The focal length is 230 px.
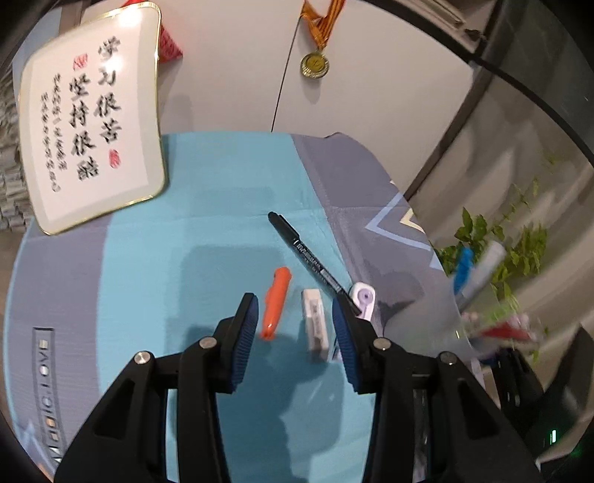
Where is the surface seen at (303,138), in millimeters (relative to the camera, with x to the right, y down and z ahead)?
(10, -181, 365)

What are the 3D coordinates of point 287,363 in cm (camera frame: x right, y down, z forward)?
(-0.8, 9.6, 16.4)

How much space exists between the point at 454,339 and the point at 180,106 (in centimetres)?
61.1

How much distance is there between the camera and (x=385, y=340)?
76mm

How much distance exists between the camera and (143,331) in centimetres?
14.5

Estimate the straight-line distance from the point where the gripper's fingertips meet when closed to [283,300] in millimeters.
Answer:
60

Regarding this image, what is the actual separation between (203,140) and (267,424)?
0.359 metres

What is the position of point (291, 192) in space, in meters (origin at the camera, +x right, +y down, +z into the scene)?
(-0.008, -0.063, 0.276)

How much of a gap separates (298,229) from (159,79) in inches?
18.35

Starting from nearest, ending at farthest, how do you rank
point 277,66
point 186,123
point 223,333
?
point 223,333 < point 277,66 < point 186,123

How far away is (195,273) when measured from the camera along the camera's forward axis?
0.613 ft

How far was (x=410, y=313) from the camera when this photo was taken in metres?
0.168

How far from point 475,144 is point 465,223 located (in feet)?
1.159

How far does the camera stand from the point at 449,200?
691 millimetres

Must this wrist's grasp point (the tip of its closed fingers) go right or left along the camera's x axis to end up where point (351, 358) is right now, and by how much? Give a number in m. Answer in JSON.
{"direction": "right", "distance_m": 0.020}

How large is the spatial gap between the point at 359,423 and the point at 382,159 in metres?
0.690

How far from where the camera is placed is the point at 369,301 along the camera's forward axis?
0.639 feet

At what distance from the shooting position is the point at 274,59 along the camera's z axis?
36.7 centimetres

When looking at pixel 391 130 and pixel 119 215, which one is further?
pixel 391 130

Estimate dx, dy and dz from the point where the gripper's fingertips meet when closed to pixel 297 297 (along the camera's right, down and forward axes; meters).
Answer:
(0.000, 0.013, 0.070)

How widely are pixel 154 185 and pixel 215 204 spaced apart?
7.6 cm

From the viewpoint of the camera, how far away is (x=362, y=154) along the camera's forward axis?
38.7 centimetres

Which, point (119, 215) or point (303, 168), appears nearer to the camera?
point (119, 215)

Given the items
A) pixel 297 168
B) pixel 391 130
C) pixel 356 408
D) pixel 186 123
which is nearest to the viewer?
pixel 356 408

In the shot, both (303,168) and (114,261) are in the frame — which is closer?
(114,261)

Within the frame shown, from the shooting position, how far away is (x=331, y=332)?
0.188 m

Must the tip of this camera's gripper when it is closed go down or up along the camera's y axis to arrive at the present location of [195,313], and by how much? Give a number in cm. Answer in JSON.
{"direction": "down", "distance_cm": 2.3}
